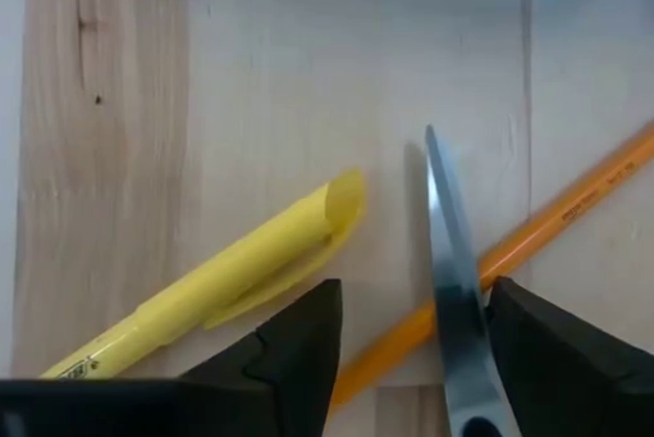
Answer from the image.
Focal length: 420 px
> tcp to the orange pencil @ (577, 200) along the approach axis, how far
1.6cm
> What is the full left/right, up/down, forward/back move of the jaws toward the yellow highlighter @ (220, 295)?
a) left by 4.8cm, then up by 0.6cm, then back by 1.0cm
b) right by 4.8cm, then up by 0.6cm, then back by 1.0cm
a
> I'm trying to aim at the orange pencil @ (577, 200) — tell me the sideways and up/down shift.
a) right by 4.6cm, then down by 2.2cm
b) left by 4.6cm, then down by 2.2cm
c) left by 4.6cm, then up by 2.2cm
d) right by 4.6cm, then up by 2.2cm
d
